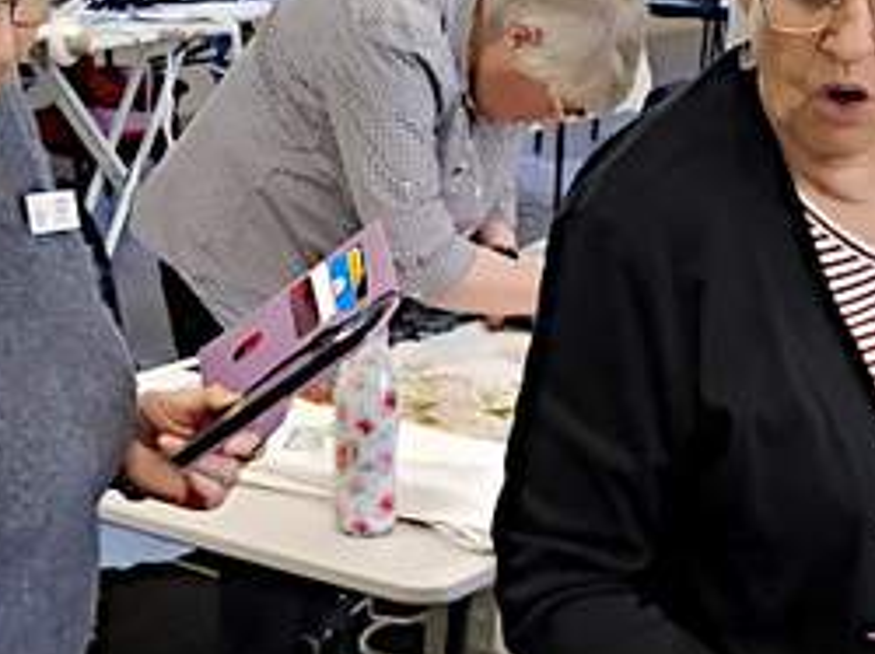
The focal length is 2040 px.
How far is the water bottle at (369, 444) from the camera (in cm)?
233.8
